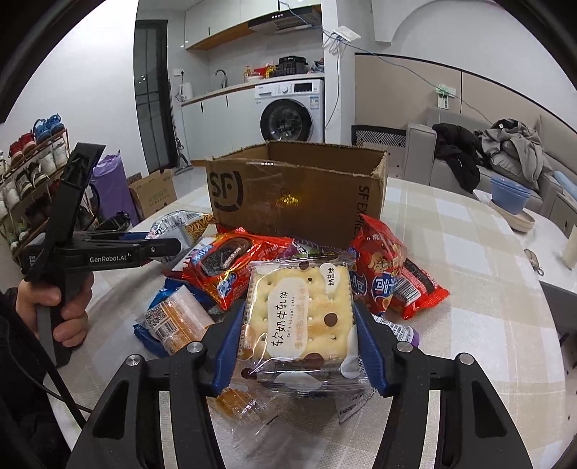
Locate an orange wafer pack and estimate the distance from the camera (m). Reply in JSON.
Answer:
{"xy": [177, 321], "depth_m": 0.125}

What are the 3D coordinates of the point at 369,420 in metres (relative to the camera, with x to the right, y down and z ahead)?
(0.046, 0.113, 0.109)

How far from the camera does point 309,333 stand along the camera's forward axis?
3.95 inches

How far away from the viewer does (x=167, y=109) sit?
7.860 ft

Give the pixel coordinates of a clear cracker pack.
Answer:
[301, 314]

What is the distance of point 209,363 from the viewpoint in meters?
0.07

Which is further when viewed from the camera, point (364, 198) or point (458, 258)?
point (458, 258)

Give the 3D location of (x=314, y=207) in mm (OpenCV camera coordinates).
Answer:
(13, -36, 187)

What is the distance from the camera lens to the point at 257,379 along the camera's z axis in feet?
0.29

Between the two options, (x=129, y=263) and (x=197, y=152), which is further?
(x=197, y=152)

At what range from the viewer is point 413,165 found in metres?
1.61

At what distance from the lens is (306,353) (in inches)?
3.66

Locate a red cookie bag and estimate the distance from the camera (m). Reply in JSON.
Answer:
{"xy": [224, 263], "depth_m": 0.152}

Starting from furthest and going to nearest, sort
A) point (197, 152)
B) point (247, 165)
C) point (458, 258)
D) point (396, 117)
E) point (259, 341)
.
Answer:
point (197, 152) → point (396, 117) → point (458, 258) → point (247, 165) → point (259, 341)

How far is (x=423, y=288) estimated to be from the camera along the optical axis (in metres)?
0.17

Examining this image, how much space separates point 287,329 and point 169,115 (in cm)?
373.6

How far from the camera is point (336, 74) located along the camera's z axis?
1.59m

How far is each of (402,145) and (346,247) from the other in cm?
284.0

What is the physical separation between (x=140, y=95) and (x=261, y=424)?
11.710ft

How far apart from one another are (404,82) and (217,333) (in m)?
3.23

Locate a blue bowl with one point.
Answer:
[510, 197]
